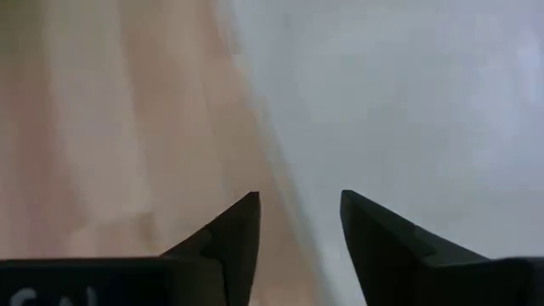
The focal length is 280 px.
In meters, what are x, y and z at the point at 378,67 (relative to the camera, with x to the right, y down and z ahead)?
(0.069, -0.059, 0.182)

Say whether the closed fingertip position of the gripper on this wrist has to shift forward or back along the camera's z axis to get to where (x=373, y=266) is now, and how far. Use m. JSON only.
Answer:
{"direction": "back", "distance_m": 0.031}

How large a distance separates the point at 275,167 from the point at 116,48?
132mm

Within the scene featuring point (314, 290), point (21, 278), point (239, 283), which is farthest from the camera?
point (314, 290)

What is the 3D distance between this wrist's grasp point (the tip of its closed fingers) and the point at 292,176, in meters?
0.06

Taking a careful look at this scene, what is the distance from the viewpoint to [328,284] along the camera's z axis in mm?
152

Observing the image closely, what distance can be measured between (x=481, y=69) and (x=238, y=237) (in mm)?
203

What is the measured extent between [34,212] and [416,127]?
23.4 cm

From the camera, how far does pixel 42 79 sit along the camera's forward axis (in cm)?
17.5

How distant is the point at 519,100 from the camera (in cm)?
17.9

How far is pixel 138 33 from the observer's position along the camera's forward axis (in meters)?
0.18

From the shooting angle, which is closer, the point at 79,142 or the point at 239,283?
the point at 239,283

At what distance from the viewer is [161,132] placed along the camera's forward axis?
16.9 centimetres

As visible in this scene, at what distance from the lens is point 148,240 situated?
15.5 cm

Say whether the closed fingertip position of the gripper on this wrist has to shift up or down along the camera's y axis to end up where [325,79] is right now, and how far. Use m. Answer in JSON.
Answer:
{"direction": "up", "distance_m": 0.069}

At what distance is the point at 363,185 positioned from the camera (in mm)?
164

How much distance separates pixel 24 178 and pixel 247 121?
13.6 centimetres

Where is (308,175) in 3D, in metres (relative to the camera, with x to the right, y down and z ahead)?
(0.020, 0.012, 0.165)

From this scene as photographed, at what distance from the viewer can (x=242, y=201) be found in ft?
0.31

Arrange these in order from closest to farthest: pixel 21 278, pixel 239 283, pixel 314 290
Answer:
pixel 21 278, pixel 239 283, pixel 314 290

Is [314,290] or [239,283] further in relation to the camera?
[314,290]

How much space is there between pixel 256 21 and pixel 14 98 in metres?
0.16

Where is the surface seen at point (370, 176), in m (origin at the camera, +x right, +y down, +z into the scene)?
(0.058, 0.012, 0.166)

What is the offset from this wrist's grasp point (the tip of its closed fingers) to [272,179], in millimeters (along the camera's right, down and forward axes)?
(-11, -5, 54)

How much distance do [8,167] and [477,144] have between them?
0.938 feet

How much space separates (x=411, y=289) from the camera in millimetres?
61
